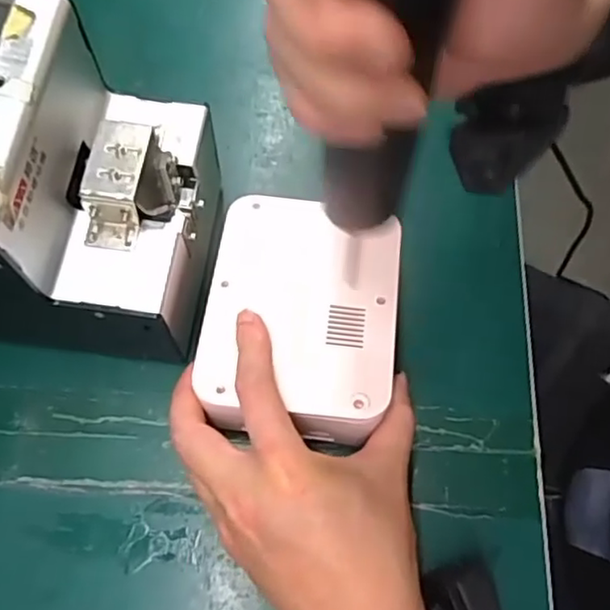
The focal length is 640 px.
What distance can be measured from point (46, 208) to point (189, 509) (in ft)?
0.571

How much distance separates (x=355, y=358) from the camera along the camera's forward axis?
0.322m

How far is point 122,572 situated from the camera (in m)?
0.335

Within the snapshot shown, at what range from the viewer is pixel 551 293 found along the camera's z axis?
1.791 ft

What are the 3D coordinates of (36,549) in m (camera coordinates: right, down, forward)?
(-0.143, 0.132, 0.340)

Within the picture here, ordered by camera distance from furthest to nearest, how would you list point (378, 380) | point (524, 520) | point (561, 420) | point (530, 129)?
point (561, 420) → point (524, 520) → point (378, 380) → point (530, 129)

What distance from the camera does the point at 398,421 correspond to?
32.0 cm

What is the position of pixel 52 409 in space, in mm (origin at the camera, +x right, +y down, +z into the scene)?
(-145, 61, 367)

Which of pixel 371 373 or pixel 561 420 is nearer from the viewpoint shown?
pixel 371 373

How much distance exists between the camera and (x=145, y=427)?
1.196 feet

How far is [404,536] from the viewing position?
0.940 ft

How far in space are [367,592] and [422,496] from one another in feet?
0.309

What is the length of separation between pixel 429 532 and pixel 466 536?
0.066 feet

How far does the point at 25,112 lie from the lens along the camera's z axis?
27.0 cm

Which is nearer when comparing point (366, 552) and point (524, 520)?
point (366, 552)

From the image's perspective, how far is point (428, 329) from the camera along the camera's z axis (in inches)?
14.98

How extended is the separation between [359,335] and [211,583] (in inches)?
5.97

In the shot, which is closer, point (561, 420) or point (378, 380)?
point (378, 380)

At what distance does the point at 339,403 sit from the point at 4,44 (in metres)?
0.216

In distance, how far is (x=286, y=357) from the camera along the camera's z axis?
320 mm

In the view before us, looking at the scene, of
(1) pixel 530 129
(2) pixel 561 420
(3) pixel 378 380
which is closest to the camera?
(1) pixel 530 129

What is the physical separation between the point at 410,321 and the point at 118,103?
8.01 inches

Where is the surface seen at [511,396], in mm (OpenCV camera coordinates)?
(119, 53, 370)
